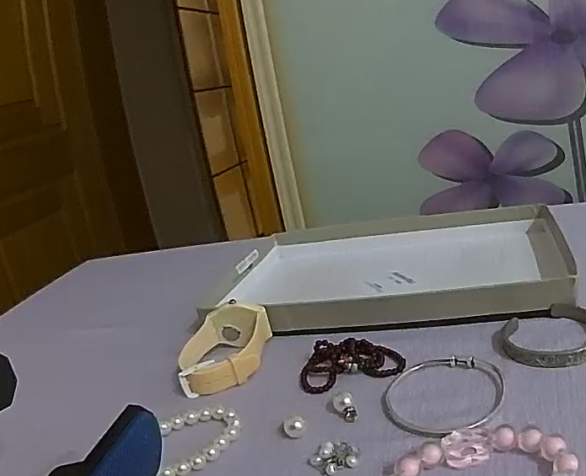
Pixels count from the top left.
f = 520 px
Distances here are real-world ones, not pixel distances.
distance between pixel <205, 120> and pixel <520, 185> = 234.2 cm
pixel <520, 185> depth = 86.5 cm
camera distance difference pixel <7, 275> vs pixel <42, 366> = 97.0 cm
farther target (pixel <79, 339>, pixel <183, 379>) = pixel <79, 339>
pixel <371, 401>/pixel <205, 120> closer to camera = pixel <371, 401>
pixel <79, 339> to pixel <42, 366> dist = 5.4 cm
